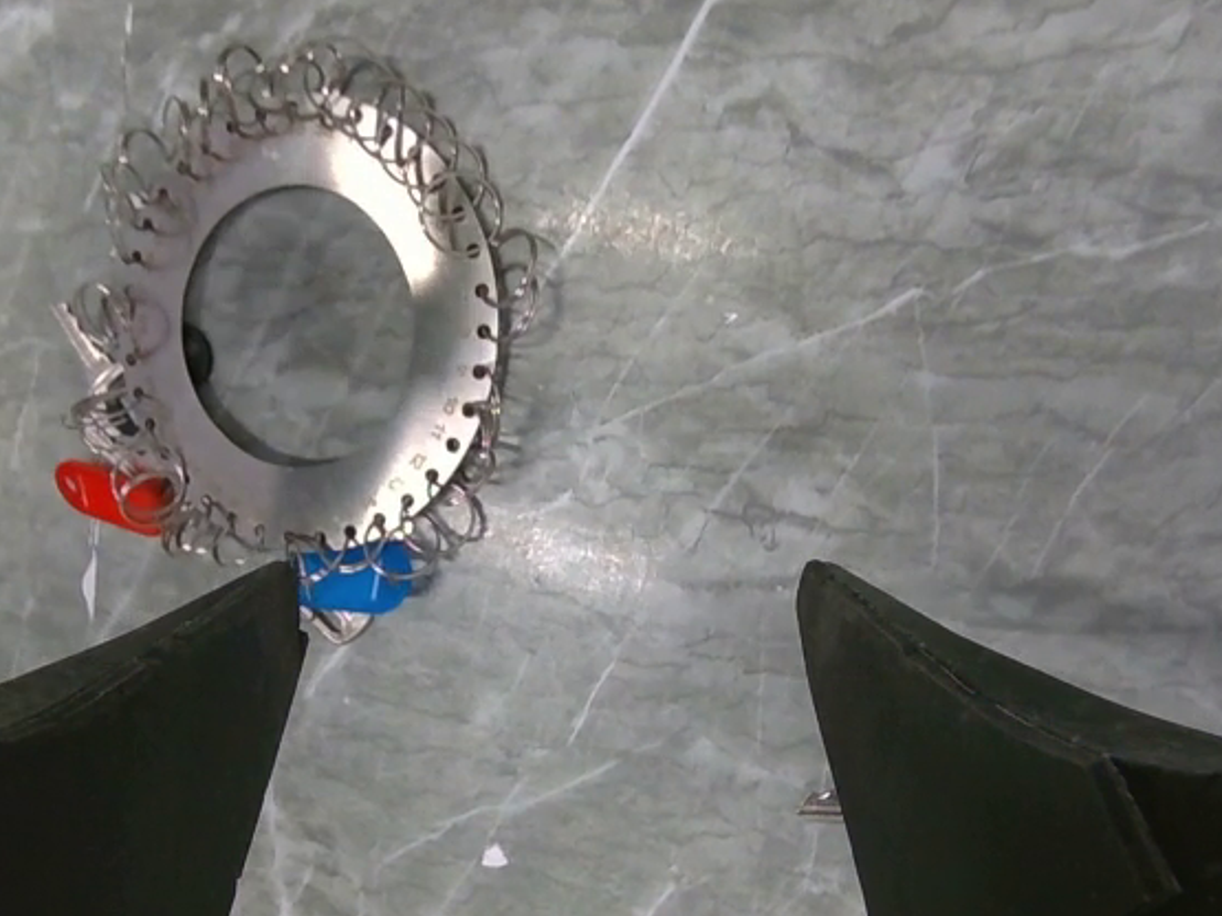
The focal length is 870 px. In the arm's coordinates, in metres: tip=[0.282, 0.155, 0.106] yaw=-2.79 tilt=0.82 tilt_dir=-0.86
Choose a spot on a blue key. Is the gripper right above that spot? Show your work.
Blue key: pixel (348, 591)
Going straight down, the gripper lands at: (685, 505)
Error right in the picture ≈ -0.103 m
Error up in the picture ≈ -0.030 m
Picture right, in the arm's axes = (cos(yaw), sin(yaw)) = (cos(-2.79), sin(-2.79)) = (-0.939, -0.344)
Picture up, in the arm's axes = (-sin(yaw), cos(yaw)) = (0.344, -0.939)
Move = error right × picture right + error up × picture up = -0.103 × (-0.939, -0.344) + (-0.030) × (0.344, -0.939) = (0.086, 0.064) m
Target = tip + move = (0.282, 0.155) + (0.086, 0.064) = (0.368, 0.219) m
Distance to move = √(0.086² + 0.064²) = 0.107 m
Lined up (within 0.02 m)? 0.107 ≥ 0.02, so no
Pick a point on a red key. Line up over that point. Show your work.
Red key: pixel (84, 481)
Going straight down, the gripper lands at: (685, 505)
Error right in the picture ≈ -0.212 m
Error up in the picture ≈ -0.001 m
Picture right, in the arm's axes = (cos(yaw), sin(yaw)) = (cos(-2.79), sin(-2.79)) = (-0.939, -0.344)
Picture up, in the arm's axes = (-sin(yaw), cos(yaw)) = (0.344, -0.939)
Move = error right × picture right + error up × picture up = -0.212 × (-0.939, -0.344) + (-0.001) × (0.344, -0.939) = (0.199, 0.074) m
Target = tip + move = (0.282, 0.155) + (0.199, 0.074) = (0.481, 0.229) m
Distance to move = √(0.199² + 0.074²) = 0.212 m
Lined up before moving (within 0.02 m)? 0.212 ≥ 0.02, so no
